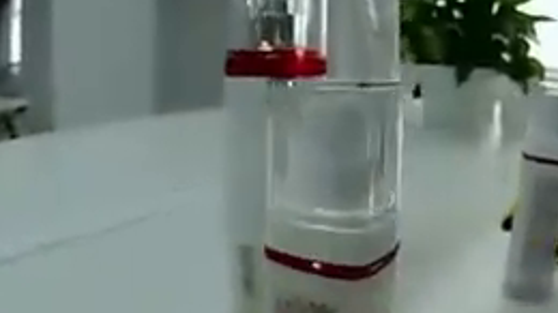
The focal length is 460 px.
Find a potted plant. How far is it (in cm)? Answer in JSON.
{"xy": [466, 28], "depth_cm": 82.2}
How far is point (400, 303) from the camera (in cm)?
23.9
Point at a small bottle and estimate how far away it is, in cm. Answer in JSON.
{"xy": [338, 129], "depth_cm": 9.1}
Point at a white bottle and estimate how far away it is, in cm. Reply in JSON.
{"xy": [275, 1], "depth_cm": 18.2}
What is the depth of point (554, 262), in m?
0.231
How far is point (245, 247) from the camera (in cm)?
20.7
